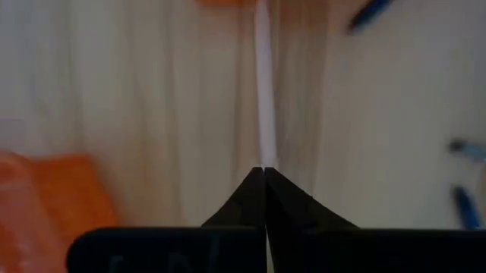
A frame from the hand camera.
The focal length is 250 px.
[request] Where's the dark blue pen at x=372, y=10 relative to the claw, left or right?
[reply] right
[request] Report the distance the pale white stick lies ahead of the fingertips along the gripper's heading. In meters, please. Roughly is fine.
[reply] 0.05
[request] Give the along-axis distance from the fingertip plane to the dark blue pen at x=372, y=10. In meters, please. Roughly is fine.
[reply] 0.06
[request] What move in the plane at right angles to the fingers makes the tool tip face the pale white stick head-on? In meters, please. Roughly is fine. Use signs: + is left and up.
[reply] 0.00, 0.07
[request] In the wrist cam view, is the dark blue pen at x=372, y=10 up or down from where the gripper points, and by how much? In meters, please. Roughly is fine. Positive means up.
[reply] 0.08
